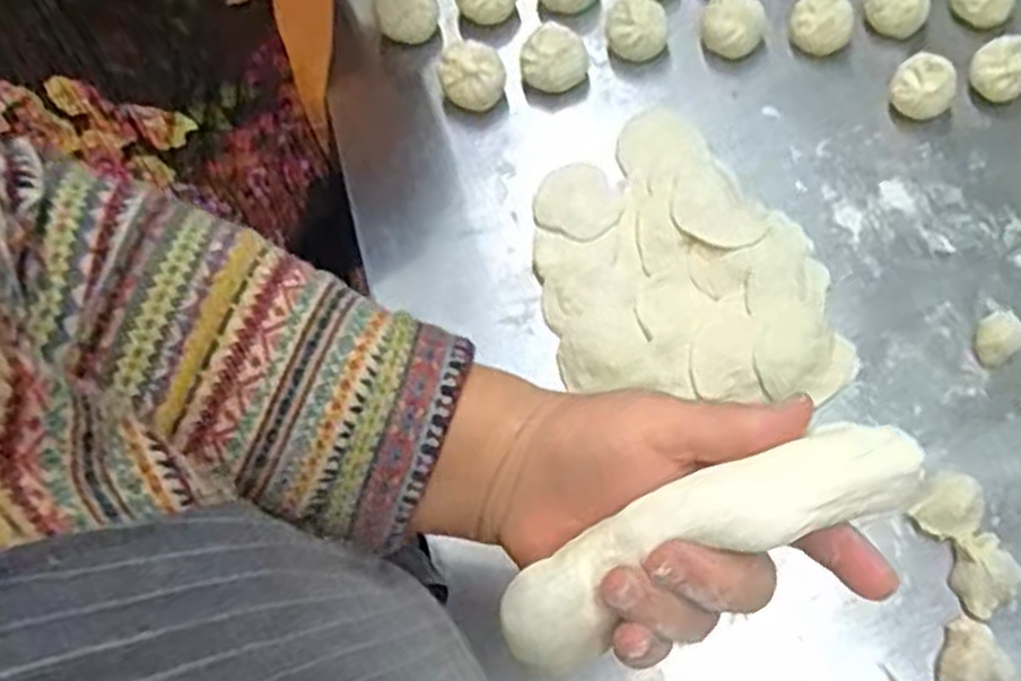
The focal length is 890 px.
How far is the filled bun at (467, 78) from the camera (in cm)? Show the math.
Opposite edges: (471, 40), (471, 117)
Real span ≈ 5.1 cm
Apparent span = 117 - 40 = 77 px
Depth = focal length × real span / apparent span = 890 × 5.1 / 77 = 58.9 cm
